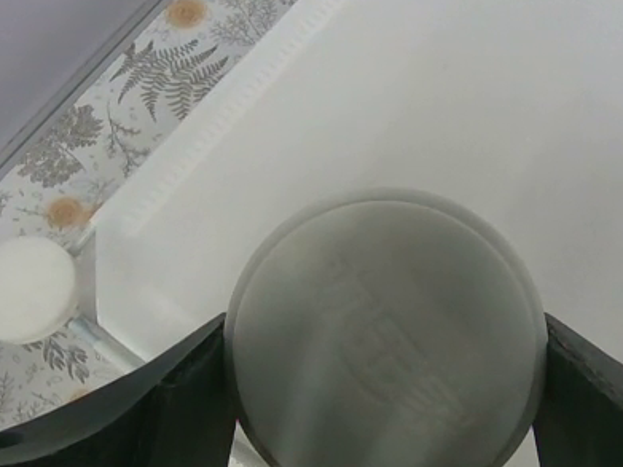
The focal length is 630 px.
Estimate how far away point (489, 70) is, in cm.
24.3
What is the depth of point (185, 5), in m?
0.639
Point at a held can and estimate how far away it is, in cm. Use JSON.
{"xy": [383, 346], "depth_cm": 12.8}
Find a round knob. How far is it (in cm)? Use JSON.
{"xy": [19, 290], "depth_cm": 20.0}
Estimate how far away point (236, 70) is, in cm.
23.5
